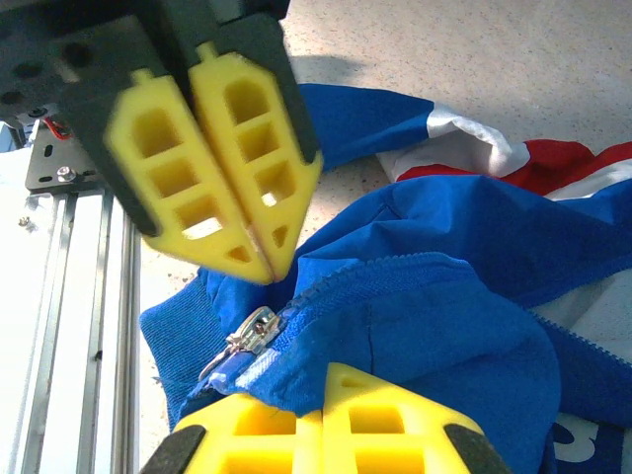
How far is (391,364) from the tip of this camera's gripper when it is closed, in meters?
0.018

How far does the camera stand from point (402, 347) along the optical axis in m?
0.100

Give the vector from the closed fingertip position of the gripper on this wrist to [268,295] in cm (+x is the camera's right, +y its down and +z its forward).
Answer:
(-2.9, -0.4, 12.3)

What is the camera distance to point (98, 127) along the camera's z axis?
89mm

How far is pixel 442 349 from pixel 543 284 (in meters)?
0.190

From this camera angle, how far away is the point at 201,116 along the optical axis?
10.2cm

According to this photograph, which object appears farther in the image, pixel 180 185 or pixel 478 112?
pixel 478 112

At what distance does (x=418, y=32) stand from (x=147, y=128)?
0.482m

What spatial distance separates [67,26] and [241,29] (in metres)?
0.040

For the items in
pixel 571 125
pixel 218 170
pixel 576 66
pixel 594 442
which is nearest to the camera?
pixel 218 170

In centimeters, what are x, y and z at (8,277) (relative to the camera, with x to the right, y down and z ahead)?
(-22.7, 2.7, 28.1)

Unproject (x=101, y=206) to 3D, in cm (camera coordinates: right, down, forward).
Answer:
(-18.0, -2.8, 31.9)

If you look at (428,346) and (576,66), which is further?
(576,66)

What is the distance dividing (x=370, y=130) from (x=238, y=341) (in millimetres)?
281

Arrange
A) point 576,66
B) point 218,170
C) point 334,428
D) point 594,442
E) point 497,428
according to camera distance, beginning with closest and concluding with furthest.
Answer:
point 334,428, point 218,170, point 497,428, point 594,442, point 576,66

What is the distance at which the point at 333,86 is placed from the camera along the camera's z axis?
363mm

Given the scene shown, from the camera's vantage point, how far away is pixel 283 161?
0.108 meters

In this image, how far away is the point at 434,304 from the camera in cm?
11.1

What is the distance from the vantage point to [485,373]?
12.4 cm

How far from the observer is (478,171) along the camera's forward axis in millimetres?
297

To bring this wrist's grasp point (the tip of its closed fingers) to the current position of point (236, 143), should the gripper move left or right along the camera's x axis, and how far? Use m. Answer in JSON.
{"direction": "left", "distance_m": 0.023}

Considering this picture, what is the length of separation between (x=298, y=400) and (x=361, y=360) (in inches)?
1.05

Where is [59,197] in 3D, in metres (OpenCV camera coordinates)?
(-0.217, -0.036, 0.322)

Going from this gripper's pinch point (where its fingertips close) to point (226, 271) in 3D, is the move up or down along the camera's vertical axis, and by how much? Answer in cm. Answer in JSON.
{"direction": "up", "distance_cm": 2.6}

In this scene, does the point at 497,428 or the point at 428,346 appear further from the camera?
the point at 497,428

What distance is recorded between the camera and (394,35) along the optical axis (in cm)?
47.8
